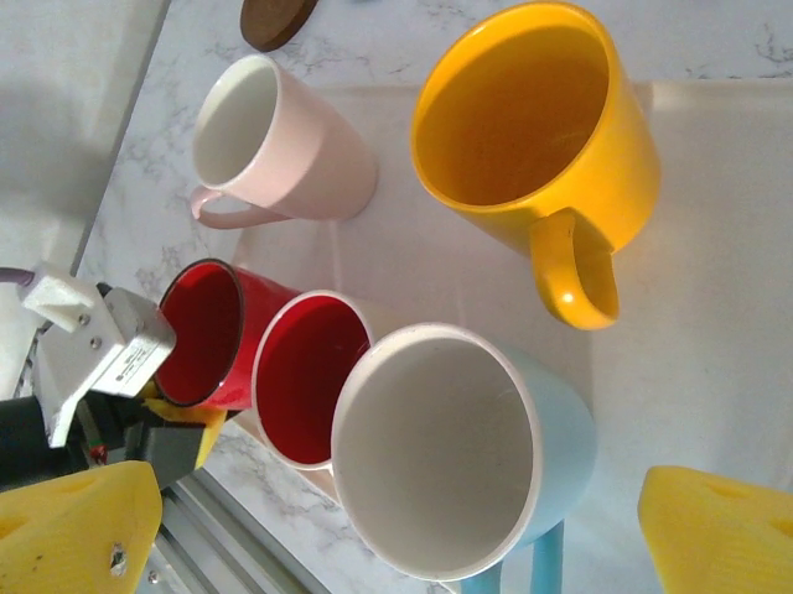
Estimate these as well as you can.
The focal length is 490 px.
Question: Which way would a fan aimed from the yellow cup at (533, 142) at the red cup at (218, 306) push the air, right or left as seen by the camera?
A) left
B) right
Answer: A) left

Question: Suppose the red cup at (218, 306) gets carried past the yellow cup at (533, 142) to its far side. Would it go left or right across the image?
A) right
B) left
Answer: A) right

